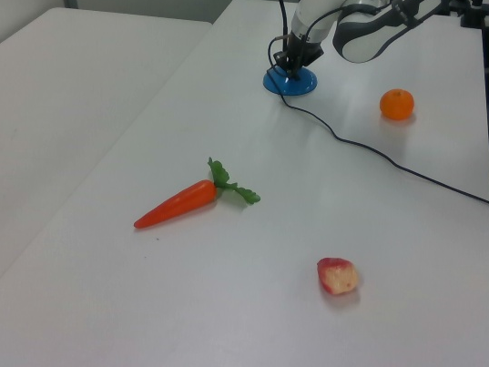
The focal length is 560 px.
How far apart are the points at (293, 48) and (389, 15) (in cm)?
28.5
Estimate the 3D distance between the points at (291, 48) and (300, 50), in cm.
2.5
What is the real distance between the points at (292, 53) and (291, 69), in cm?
7.1
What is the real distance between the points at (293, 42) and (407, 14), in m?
0.300
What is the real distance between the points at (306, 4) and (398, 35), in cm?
19.9
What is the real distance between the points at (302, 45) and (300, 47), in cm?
0.9
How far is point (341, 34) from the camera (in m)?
1.082
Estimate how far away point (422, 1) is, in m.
0.986
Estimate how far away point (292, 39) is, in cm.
124.9
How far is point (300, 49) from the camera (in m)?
1.253
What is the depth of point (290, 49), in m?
1.272
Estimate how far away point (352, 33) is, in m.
1.068
